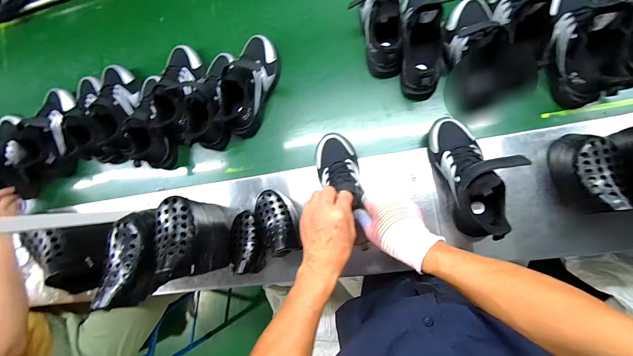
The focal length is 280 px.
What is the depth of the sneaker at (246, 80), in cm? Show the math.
Opposite edges: (267, 37), (231, 132)
Real size across the view: about 22.2 cm
Size in pixels = sqrt((267 - 231)^2 + (132 - 37)^2) = 102 px
Distance = focal length * real size / size in pixels = 280 * 22.2 / 102 = 60.9 cm
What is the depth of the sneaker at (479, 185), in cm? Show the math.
Opposite edges: (464, 125), (464, 235)
Real size across the view: about 18.7 cm
Size in pixels = 235 - 125 = 110 px
Distance = focal length * real size / size in pixels = 280 * 18.7 / 110 = 47.6 cm
